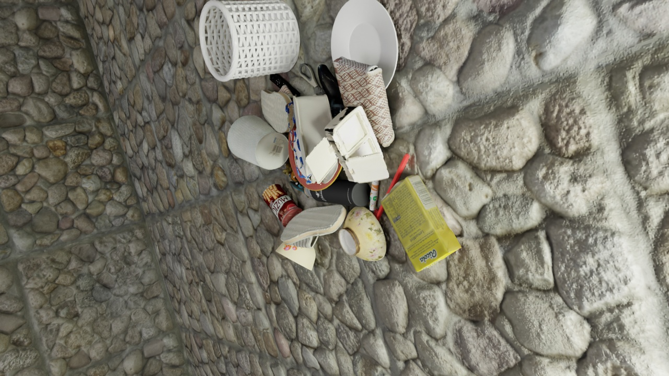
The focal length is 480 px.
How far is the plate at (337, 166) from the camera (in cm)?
119.7
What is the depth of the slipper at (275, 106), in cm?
128.5
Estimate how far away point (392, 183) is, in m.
1.063
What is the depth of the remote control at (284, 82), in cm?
129.9
